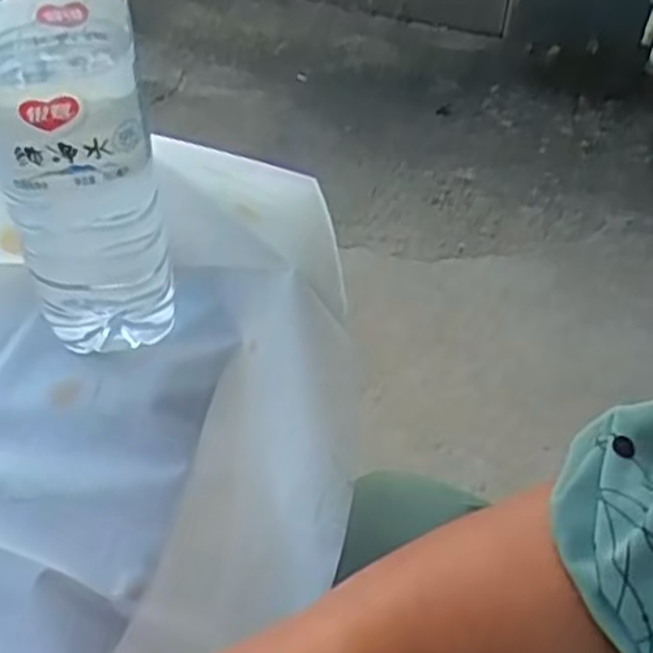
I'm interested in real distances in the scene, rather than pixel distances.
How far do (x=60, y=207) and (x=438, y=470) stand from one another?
0.729m

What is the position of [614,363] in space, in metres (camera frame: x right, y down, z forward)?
(0.351, 0.045, 1.087)

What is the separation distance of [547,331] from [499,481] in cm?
24.7

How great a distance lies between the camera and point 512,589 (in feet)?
1.026

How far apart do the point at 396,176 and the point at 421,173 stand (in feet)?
0.138

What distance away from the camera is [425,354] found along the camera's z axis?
3.517 ft

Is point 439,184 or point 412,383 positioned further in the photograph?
point 439,184

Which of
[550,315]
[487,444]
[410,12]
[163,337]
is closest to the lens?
[163,337]

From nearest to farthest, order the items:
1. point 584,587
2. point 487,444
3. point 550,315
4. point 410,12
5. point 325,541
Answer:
point 584,587
point 325,541
point 487,444
point 550,315
point 410,12

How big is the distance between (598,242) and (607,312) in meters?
0.148

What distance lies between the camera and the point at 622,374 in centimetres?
107.2

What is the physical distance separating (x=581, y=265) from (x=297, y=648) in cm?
103.6

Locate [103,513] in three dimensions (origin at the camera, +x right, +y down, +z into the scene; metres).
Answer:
(-0.089, 0.075, 0.344)

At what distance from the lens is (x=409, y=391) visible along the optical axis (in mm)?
1022

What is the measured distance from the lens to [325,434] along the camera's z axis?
0.367m

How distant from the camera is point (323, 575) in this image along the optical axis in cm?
34.6

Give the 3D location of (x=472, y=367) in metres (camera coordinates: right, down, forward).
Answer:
(0.175, 0.049, 1.064)

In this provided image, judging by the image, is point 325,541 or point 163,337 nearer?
point 325,541

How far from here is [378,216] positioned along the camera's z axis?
4.263ft

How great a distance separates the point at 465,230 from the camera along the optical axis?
4.263 feet

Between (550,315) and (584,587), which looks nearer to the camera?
(584,587)

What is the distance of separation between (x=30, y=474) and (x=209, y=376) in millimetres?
87

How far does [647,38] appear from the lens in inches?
56.33
